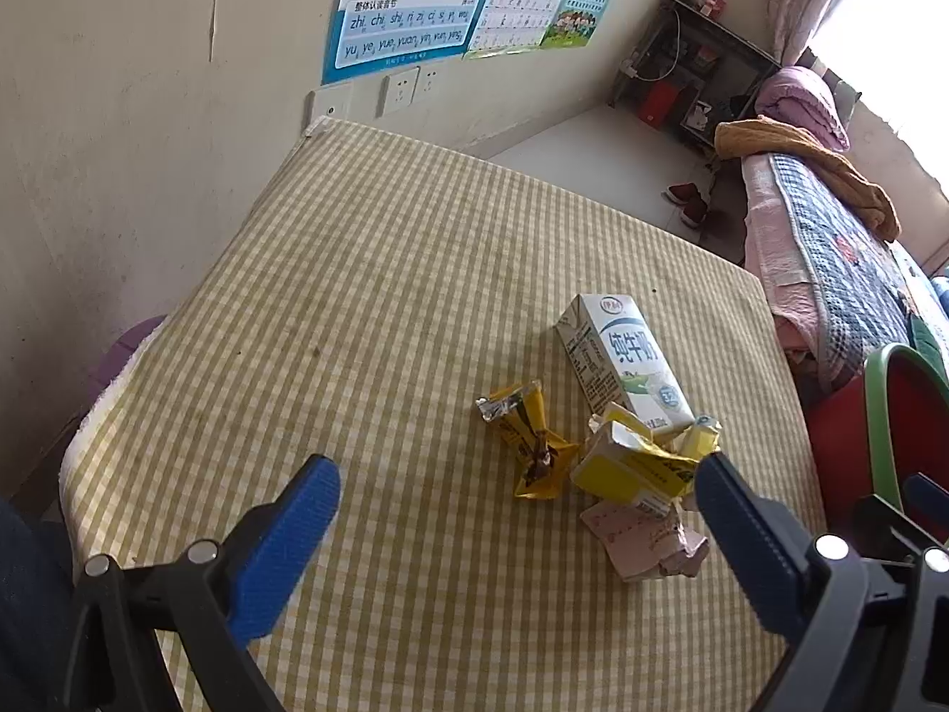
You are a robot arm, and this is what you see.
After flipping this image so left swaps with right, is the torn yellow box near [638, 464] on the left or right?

Left

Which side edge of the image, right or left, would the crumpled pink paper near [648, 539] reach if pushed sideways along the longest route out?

Left

